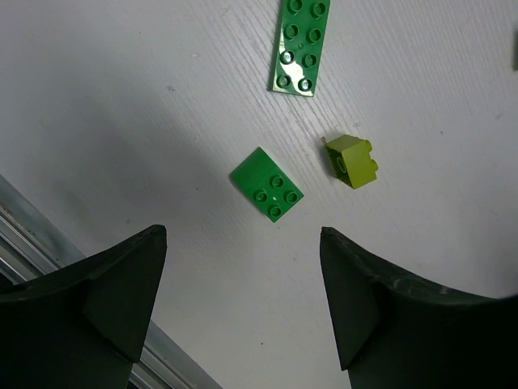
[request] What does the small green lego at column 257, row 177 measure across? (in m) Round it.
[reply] Roughly 0.03 metres.
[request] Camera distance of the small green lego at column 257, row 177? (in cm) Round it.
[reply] Roughly 23 centimetres.
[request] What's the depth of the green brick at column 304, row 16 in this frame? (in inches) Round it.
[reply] Roughly 8 inches.
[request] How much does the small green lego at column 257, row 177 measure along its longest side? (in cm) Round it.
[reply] Roughly 5 centimetres.
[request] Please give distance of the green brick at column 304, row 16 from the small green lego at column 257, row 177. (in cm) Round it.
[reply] Roughly 11 centimetres.
